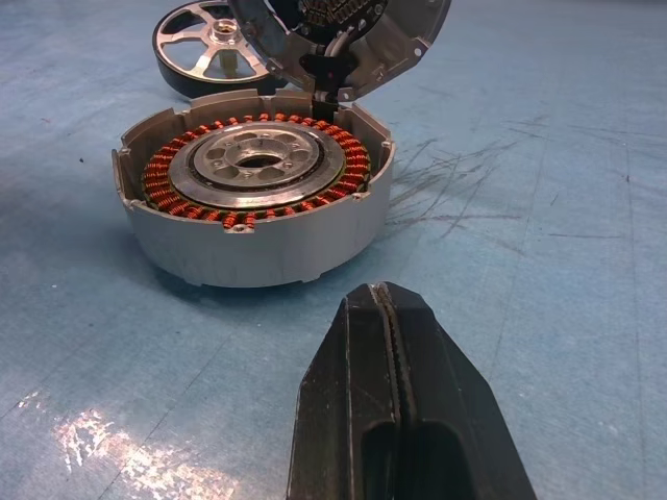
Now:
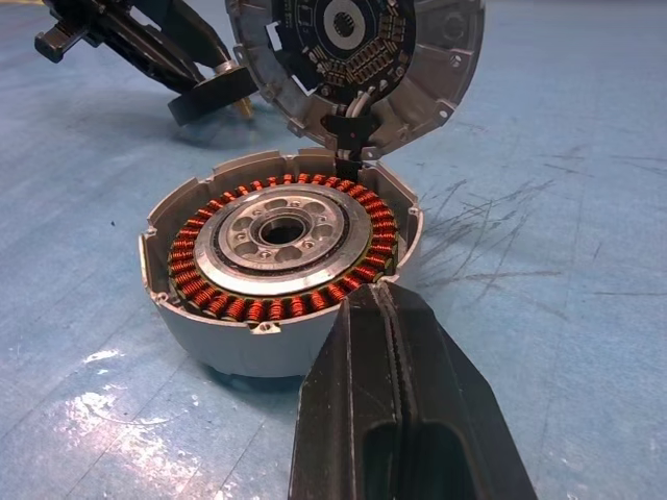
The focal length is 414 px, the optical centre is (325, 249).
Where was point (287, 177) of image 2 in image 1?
[263, 116]
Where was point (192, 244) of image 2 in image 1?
[166, 166]
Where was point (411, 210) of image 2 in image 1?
[383, 144]
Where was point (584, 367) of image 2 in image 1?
[537, 293]
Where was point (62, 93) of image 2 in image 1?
[27, 40]
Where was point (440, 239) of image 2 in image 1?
[409, 186]
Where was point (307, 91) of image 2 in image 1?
[288, 29]
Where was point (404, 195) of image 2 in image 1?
[378, 132]
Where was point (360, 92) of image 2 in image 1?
[339, 32]
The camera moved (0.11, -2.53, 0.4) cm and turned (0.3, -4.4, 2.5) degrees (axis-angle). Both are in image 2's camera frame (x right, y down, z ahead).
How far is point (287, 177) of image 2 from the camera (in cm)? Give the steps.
In image 1: (263, 116)
Lens distortion: small
Without the rotation = (263, 116) rotated by (-0.3, 4.4, -2.5) degrees = (290, 122)
Parallax in y = 122 - 177 = -55 px
Pixels from centre = 122 - 249 = -127 px
Depth = (focal length · move down - pixels from centre · move ahead) / parallax = (414 · (-2.53) - (-127) · 0.4) / (-55) = (-1047.42 - (-50.8)) / (-55) = -996.62 / (-55) = 18.1 cm
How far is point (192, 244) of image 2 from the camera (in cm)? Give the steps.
In image 1: (166, 166)
Lens distortion: small
Without the rotation = (166, 166) rotated by (-0.3, 4.4, -2.5) degrees = (198, 177)
Parallax in y = 177 - 244 = -67 px
Pixels from centre = 177 - 249 = -72 px
Depth = (focal length · move down - pixels from centre · move ahead) / parallax = (414 · (-2.53) - (-72) · 0.4) / (-67) = (-1047.42 - (-28.8)) / (-67) = -1018.62 / (-67) = 15.2 cm
